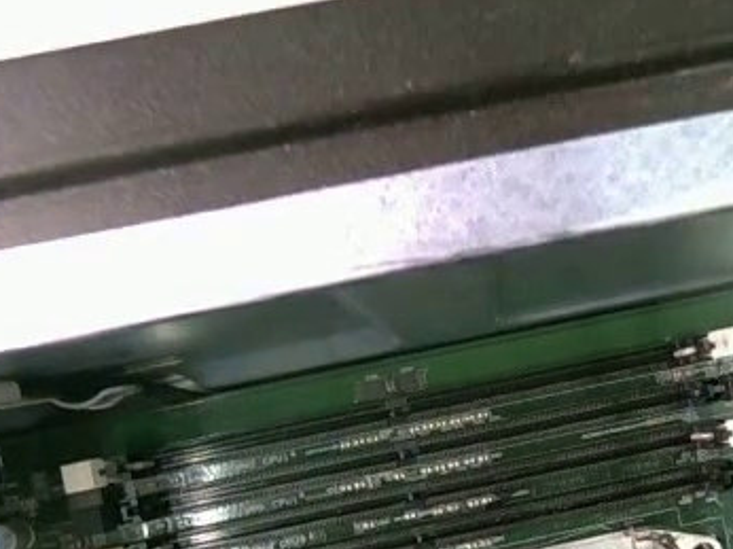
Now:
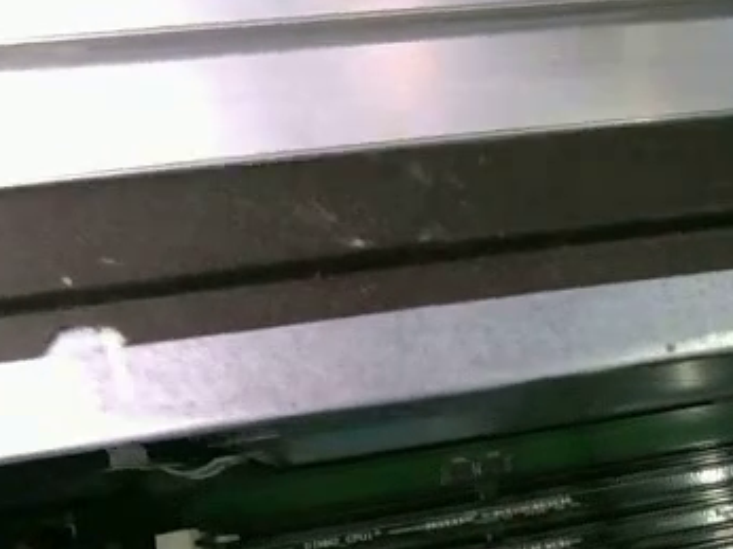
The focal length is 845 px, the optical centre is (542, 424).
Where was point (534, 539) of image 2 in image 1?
[452, 455]
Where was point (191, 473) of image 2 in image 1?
[84, 405]
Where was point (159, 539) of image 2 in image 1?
[65, 469]
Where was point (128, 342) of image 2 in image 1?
moved
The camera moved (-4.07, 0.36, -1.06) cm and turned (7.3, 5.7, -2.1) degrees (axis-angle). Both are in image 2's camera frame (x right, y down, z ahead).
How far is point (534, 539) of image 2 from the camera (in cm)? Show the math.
In image 1: (452, 455)
Lens distortion: small
Corrected for the turn = (452, 455) rotated by (-7.3, -5.7, 2.1) degrees = (361, 560)
Disparity in x = 361 − 534 = -173 px
Pixels from centre = 361 − 542 = -181 px
Depth = (focal length × move right − pixels from centre × move ahead) ÷ disparity = (845 × (-4.07) − (-181) × (-1.06)) ÷ (-173) = (-3439.15 − 191.86) ÷ (-173) = -3631.01 ÷ (-173) = 21.0 cm
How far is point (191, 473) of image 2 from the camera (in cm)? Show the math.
In image 1: (84, 405)
Lens distortion: small
Corrected for the turn = (84, 405) rotated by (-7.3, -5.7, 2.1) degrees = (-35, 496)
Disparity in x = -35 − 191 = -226 px
Pixels from centre = -35 − 542 = -577 px
Depth = (focal length × move right − pixels from centre × move ahead) ÷ disparity = (845 × (-4.07) − (-577) × (-1.06)) ÷ (-226) = (-3439.15 − 611.62) ÷ (-226) = -4050.77 ÷ (-226) = 17.9 cm
